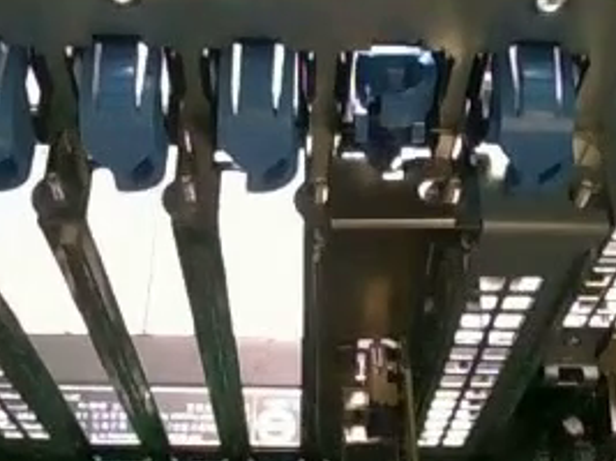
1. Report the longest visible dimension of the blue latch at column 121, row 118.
22 mm
